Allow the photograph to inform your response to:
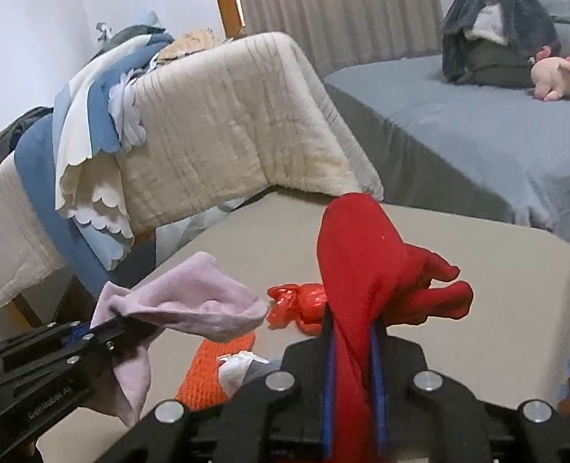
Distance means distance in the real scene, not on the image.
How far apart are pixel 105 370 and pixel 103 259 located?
1.492ft

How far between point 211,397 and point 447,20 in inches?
59.33

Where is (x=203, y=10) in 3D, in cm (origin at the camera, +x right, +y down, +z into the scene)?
(-63.6, -150.4, 207.7)

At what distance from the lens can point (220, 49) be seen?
0.536 m

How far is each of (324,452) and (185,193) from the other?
61.2 centimetres

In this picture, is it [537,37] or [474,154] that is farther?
[537,37]

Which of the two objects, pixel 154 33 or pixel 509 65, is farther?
pixel 509 65

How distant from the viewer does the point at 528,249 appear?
35.4cm

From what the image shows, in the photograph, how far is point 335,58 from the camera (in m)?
2.304

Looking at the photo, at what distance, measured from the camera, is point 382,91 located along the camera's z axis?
4.474 feet

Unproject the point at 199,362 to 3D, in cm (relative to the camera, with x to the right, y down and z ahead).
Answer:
(-9.9, 14.3, 36.9)

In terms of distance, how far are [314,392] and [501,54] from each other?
146.6 centimetres

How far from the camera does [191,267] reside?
203 millimetres

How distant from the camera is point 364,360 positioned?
95 millimetres

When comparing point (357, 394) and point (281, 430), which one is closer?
point (281, 430)

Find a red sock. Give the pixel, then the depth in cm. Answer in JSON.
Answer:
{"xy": [368, 265], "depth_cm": 11.0}

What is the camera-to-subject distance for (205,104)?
0.558 metres

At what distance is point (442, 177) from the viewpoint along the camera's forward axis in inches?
31.75
